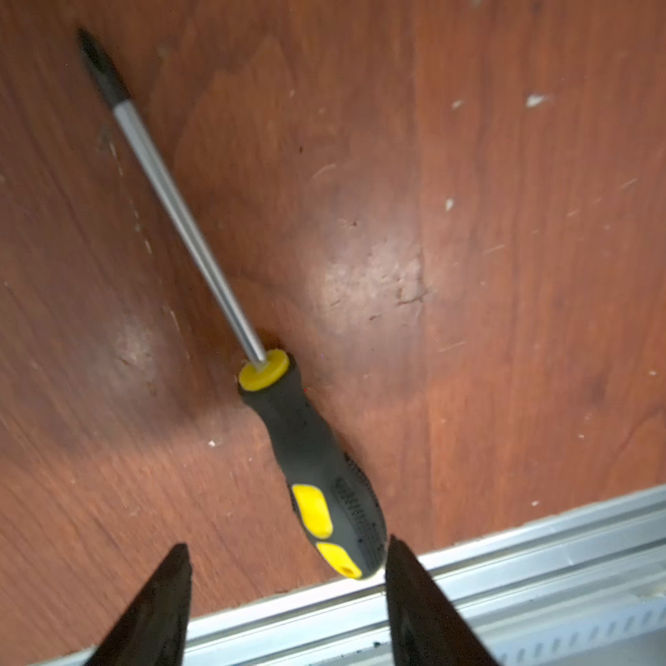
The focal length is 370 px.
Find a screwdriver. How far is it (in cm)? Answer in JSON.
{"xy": [331, 491], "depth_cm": 11.0}
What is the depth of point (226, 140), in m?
0.09
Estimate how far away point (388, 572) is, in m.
0.09
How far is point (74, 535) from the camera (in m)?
0.13
